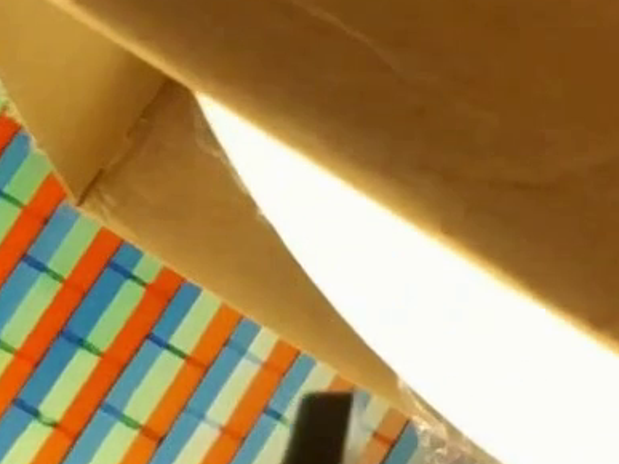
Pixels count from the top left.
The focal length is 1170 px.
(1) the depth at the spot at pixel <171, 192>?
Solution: ~447 mm
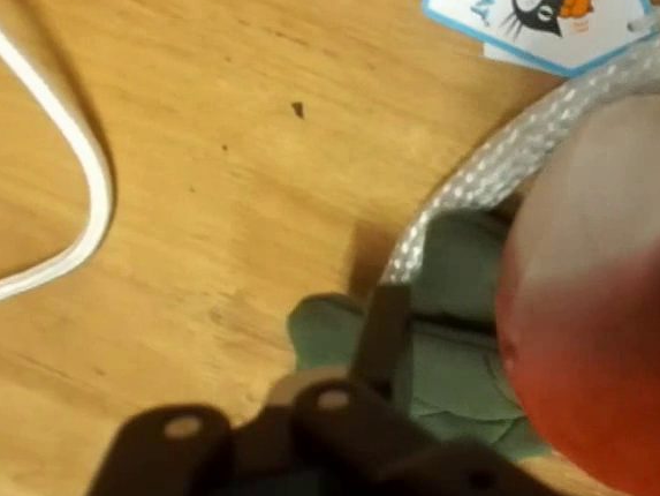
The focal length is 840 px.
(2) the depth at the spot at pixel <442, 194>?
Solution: ~210 mm
